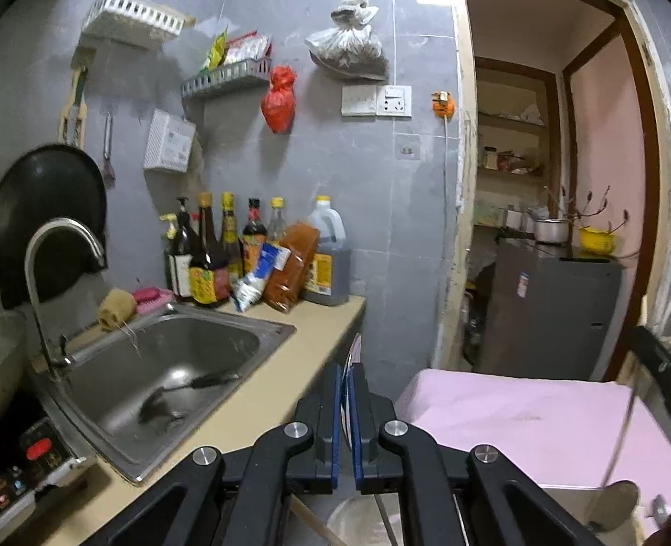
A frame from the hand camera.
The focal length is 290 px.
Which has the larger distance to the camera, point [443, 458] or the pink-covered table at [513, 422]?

The pink-covered table at [513, 422].

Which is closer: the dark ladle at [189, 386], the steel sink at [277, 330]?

The dark ladle.

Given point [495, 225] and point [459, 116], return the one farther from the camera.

Point [495, 225].

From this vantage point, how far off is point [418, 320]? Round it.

73 cm.

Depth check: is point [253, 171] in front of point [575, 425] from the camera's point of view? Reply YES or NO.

NO.

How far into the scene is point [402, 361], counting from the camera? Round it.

77 cm.

